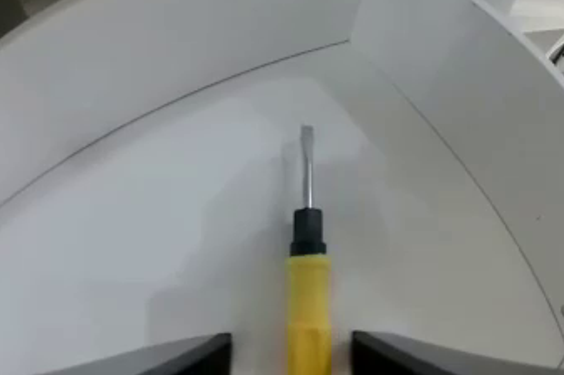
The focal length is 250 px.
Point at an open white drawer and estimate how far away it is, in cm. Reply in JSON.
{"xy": [102, 176], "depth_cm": 12.1}
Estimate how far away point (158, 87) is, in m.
0.13
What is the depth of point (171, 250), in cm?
11.5
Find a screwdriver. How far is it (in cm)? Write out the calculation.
Pixel: (307, 340)
Opposite edges: (287, 300), (328, 300)
Apparent size = 328 - 287 = 41 px
Physical size ~ 1.9 cm
Depth = focal length * physical size / apparent size = 250 * 1.9 / 41 = 11.6 cm
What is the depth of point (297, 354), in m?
0.10
